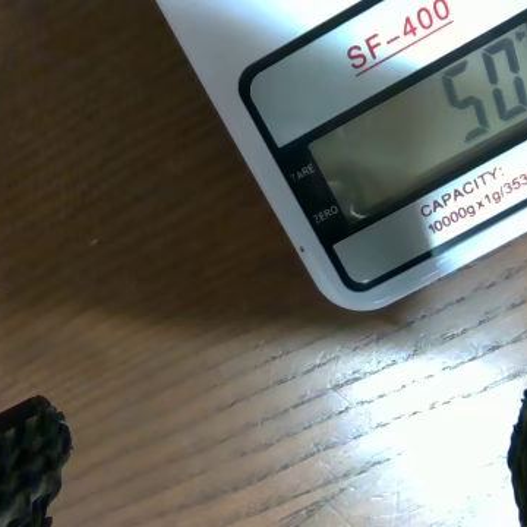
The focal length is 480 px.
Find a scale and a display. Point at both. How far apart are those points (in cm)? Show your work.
Scale: pixel (434, 119), depth ≈ 10.2 cm
Display: pixel (463, 109), depth ≈ 10.2 cm
Offset across the image ≈ 0.7 cm
Depth offset = 10.2 - 10.2 = 0.0 cm
Total distance = sqrt(offset across the image^2 + depth offset^2) = sqrt(0.7^2 + 0.0^2) = 0.7 cm
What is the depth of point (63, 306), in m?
0.131
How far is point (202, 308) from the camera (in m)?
0.131
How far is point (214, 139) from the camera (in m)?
0.122
